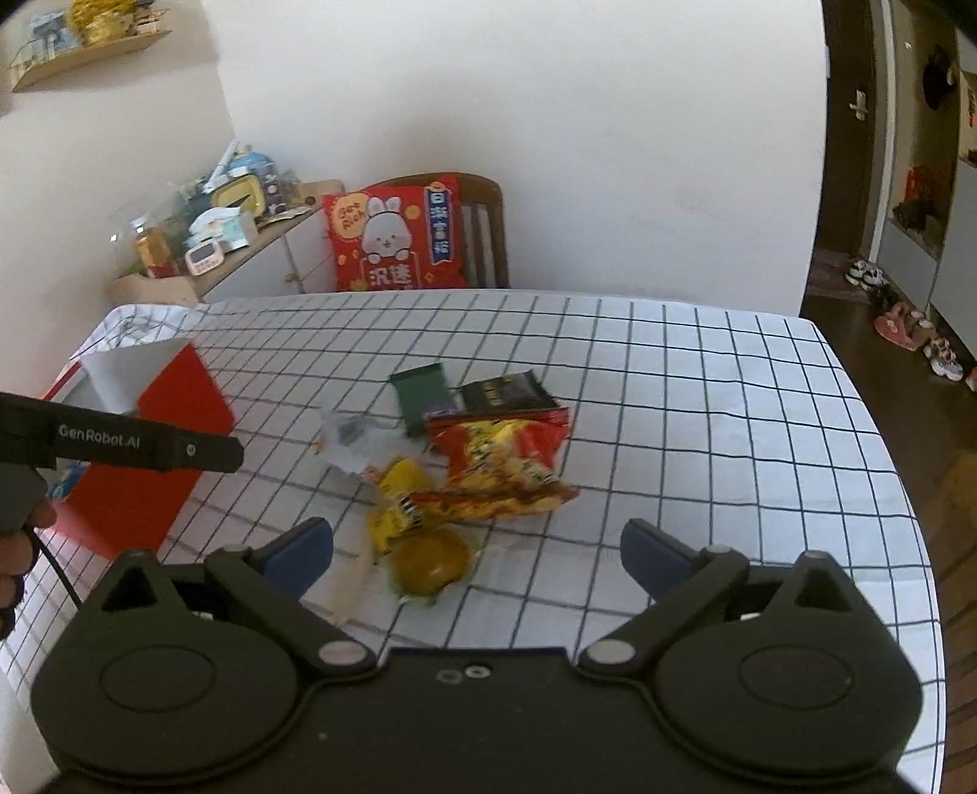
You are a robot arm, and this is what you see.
Query: Which direction of camera yaw, right or left, would bring the red box at (137, 506) closer to the middle of the image?
A) right B) left
Result: B
Query: Does dragging the red box at (137, 506) rightward take it away from the middle of the image?
A) no B) yes
Result: A
